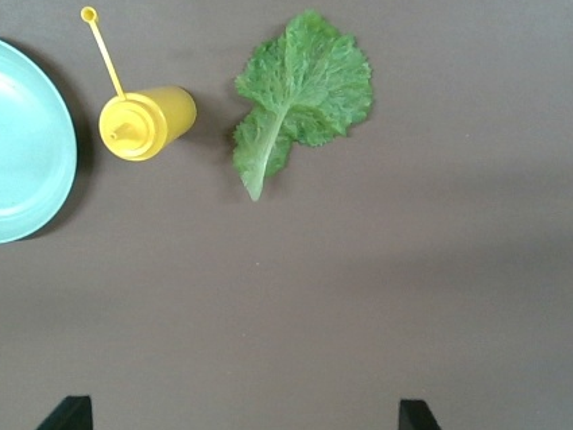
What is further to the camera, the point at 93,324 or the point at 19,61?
the point at 93,324

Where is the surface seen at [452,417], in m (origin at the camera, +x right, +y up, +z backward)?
(0.189, -0.231, -0.590)

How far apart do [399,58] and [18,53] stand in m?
0.341

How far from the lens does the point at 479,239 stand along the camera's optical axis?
532mm

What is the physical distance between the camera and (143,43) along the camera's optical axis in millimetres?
481

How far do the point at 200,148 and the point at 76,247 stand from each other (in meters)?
0.167

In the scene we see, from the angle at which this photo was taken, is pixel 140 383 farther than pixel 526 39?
Yes

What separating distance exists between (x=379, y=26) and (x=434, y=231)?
0.677 ft

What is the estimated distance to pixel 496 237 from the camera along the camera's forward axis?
53.2cm

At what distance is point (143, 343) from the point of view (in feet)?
1.851

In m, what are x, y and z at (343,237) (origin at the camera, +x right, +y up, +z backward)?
(0.058, -0.023, -0.532)

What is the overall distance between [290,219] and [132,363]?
24.0 centimetres

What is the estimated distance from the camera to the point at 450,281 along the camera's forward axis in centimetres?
54.4

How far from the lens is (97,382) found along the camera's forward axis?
1.894ft

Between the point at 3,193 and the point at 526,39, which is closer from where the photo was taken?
the point at 526,39

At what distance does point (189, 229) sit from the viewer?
0.529 meters

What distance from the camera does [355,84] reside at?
1.587 feet

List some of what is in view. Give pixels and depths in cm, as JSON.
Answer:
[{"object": "green lettuce leaf", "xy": [301, 95], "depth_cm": 47.2}, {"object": "yellow squeeze bottle", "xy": [147, 120], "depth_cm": 35.5}]
